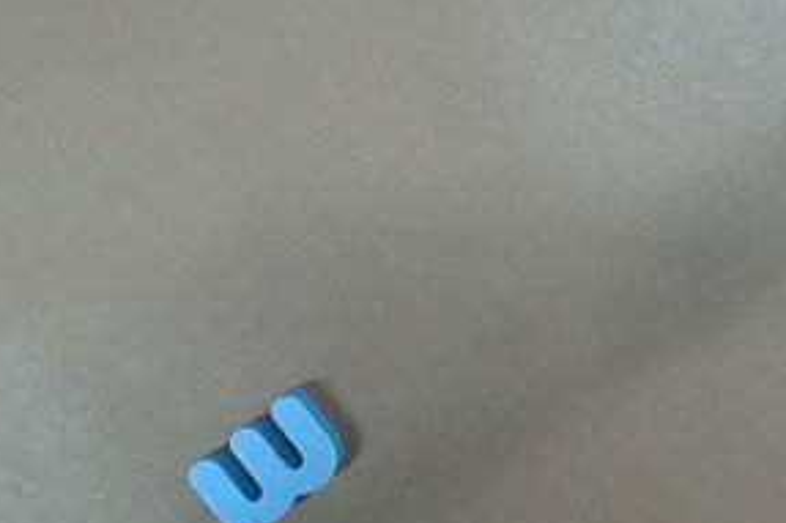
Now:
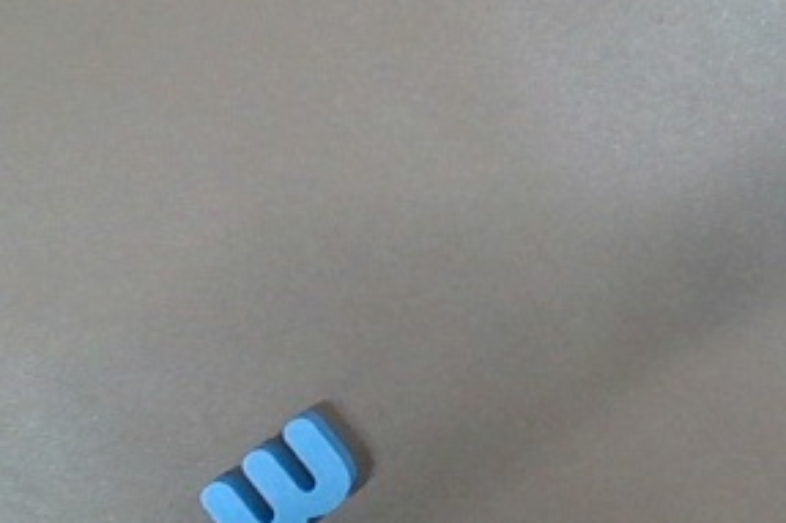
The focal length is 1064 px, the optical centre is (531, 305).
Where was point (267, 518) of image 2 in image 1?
[255, 496]
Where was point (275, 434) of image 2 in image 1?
[263, 412]
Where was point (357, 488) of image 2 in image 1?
[345, 466]
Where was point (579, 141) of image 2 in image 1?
[565, 120]
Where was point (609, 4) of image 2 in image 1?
out of view
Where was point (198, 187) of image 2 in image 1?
[185, 166]
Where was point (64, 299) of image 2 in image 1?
[52, 278]
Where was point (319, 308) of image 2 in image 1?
[306, 286]
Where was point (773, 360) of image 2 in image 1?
[758, 338]
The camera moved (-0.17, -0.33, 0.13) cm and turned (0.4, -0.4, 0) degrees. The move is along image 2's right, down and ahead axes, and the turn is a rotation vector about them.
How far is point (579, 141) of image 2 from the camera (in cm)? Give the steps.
Same point in image 1: (565, 120)
Lens distortion: small
Without the rotation = (565, 120) rotated by (-0.4, 0.4, 0) degrees = (572, 128)
Parallax in y = 128 - 141 = -13 px
Pixels from centre = 128 - 305 = -177 px
Depth = (focal length * move down - pixels from centre * move ahead) / parallax = (1064 * (-0.33) - (-177) * 0.13) / (-13) = (-351.12 - (-23.01)) / (-13) = -328.11 / (-13) = 25.2 cm
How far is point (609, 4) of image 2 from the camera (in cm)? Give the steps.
Same point in image 1: out of view, so can't triangulate
Depth by eye ≈ 25.0 cm
